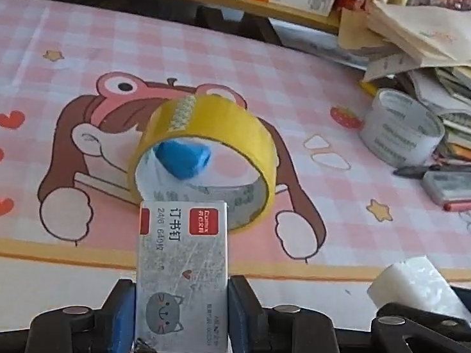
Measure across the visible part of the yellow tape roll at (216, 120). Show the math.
Actual size: about 8.2 cm
Opposite edges: (143, 135), (275, 179)
Size in the image = sqrt((275 - 143)^2 + (179 - 135)^2) = 139 px
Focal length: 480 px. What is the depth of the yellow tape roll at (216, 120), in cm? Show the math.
Distance = focal length * actual size / size in the image = 480 * 8.2 / 139 = 28.3 cm
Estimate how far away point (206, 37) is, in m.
0.554
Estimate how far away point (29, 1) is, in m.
0.521
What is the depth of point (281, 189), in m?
0.374
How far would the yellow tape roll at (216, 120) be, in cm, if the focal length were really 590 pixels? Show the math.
Distance = focal length * actual size / size in the image = 590 * 8.2 / 139 = 34.8 cm
